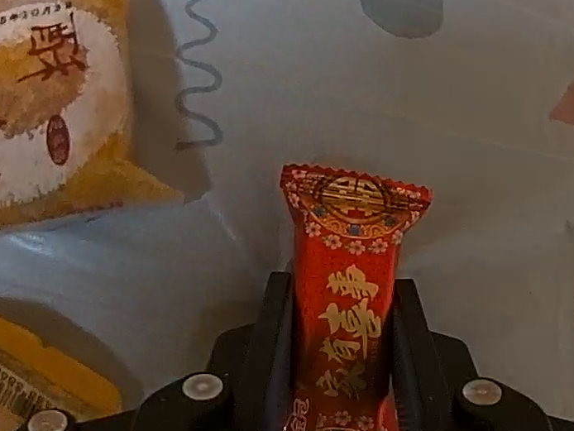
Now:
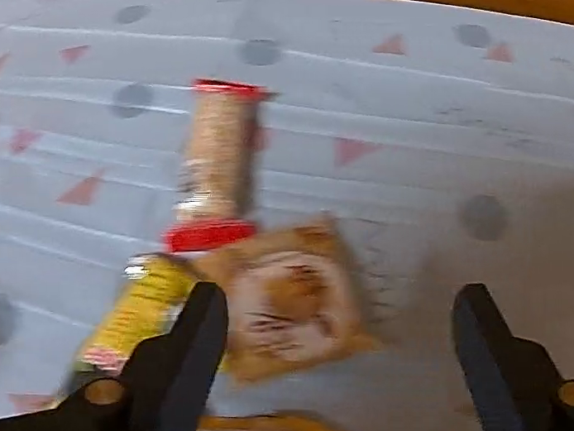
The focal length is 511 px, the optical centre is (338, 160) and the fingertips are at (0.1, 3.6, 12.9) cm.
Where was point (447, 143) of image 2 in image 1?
out of view
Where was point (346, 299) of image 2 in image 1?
[116, 91]
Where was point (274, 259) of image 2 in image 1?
[15, 14]
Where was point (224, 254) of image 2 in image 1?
out of view
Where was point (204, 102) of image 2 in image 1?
out of view
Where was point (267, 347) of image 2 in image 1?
out of view
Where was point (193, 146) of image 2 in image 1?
out of view
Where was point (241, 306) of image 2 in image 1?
out of view
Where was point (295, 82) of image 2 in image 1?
out of view
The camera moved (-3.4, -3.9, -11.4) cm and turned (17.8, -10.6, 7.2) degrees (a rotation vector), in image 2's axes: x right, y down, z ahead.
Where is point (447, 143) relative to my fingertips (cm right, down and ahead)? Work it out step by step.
In image 1: out of view, so can't triangulate
Estimated depth ≈ 31.8 cm
Right of the camera = (x - centre x) * depth / focal length = (447 - 338) * 31.8 / 511 = 6.8 cm
Down from the camera = (y - centre y) * depth / focal length = (143 - 160) * 31.8 / 511 = -1.1 cm
From the fingertips = (right, down, depth) - fingertips = (6.8, -1.1, 31.8) - (0.1, 3.6, 12.9) = (6.7, -4.7, 18.9) cm
Would closing now pinch that exact spot? no
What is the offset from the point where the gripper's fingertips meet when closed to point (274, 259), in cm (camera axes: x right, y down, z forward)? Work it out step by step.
In image 1: (15, 14)
Lens distortion: too large to triangulate
Estimated depth ≈ 24.4 cm
Right of the camera = (x - centre x) * depth / focal length = (274 - 338) * 24.4 / 511 = -3.1 cm
Down from the camera = (y - centre y) * depth / focal length = (259 - 160) * 24.4 / 511 = 4.7 cm
From the fingertips = (right, down, depth) - fingertips = (-3.1, 4.7, 24.4) - (0.1, 3.6, 12.9) = (-3.2, 1.1, 11.5) cm
Would closing now pinch that exact spot? no
